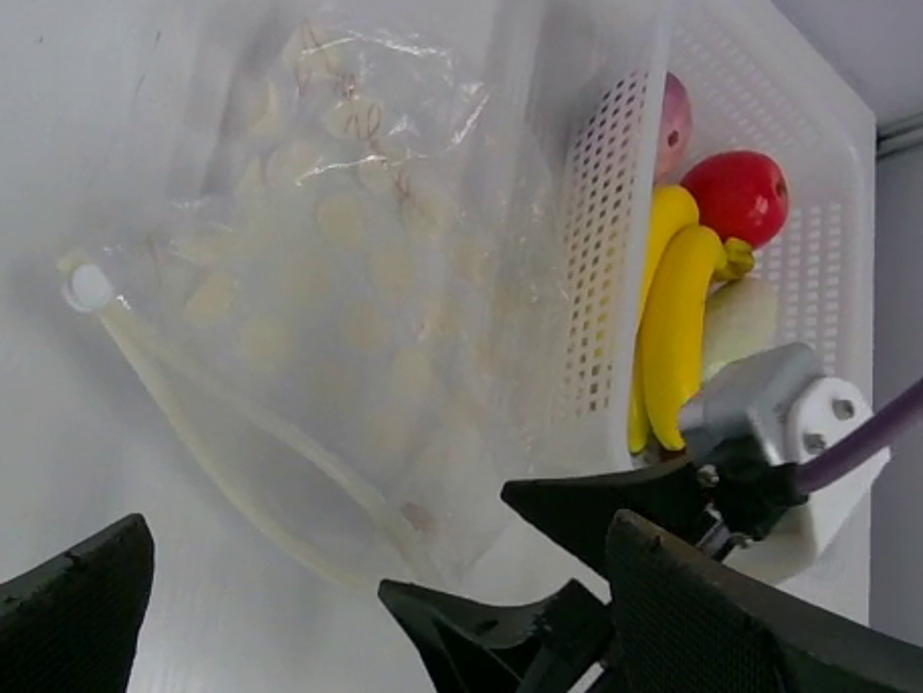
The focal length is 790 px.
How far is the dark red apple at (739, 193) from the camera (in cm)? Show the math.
Actual size: about 7.5 cm
Endpoints: (719, 154), (765, 242)
Apparent size = sqrt((765 - 719)^2 + (242 - 154)^2) = 99 px
Distance = focal length * actual size / apparent size = 790 * 7.5 / 99 = 59.8 cm
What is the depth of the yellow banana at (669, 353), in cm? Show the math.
Actual size: about 14.4 cm
Endpoints: (652, 431), (699, 226)
Apparent size = sqrt((699 - 652)^2 + (431 - 226)^2) = 210 px
Distance = focal length * actual size / apparent size = 790 * 14.4 / 210 = 54.2 cm
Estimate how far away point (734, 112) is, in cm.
59.0
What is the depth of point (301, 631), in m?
0.41
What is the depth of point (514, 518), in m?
0.50
